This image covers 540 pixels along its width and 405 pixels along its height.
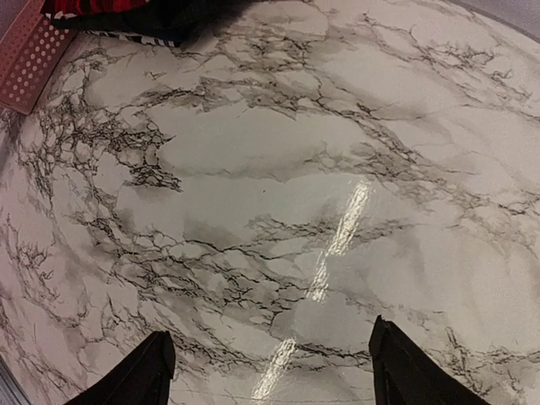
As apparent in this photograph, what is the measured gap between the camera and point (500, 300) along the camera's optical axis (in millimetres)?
168

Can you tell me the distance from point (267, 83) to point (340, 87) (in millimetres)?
69

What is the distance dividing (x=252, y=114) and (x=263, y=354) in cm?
20.7

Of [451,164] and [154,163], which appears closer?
[451,164]

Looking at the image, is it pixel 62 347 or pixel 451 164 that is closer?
pixel 451 164

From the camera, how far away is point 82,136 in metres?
0.318

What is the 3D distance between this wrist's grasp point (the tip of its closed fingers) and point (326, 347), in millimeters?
129

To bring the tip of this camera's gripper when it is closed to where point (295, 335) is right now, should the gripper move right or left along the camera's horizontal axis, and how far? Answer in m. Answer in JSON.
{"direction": "right", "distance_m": 0.024}

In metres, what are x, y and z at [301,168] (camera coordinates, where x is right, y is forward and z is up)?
(0.032, 0.235, 0.026)

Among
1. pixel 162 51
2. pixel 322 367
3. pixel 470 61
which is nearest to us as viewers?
pixel 322 367

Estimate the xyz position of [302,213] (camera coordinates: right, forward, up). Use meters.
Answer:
(0.031, 0.226, -0.011)

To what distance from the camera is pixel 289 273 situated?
8.60 inches

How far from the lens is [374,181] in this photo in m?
0.218

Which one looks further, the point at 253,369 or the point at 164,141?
the point at 164,141

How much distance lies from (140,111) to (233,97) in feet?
0.369

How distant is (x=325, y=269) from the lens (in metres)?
0.212

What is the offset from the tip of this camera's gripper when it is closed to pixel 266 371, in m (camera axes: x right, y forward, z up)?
(0.002, 0.111, -0.084)

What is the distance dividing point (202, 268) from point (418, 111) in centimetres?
23.0

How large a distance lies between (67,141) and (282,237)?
1.028 ft

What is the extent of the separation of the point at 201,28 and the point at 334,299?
0.327 metres

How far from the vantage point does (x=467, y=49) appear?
0.218 metres

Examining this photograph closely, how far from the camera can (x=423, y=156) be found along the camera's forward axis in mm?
211

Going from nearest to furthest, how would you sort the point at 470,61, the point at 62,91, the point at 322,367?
the point at 322,367, the point at 470,61, the point at 62,91

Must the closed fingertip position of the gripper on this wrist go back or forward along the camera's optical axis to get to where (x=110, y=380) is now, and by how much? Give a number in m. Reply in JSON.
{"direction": "back", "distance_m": 0.033}

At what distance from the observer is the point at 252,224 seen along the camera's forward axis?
0.770 ft

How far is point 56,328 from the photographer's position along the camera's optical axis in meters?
0.266

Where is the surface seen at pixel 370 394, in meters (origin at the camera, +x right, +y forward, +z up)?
(0.083, 0.180, -0.150)
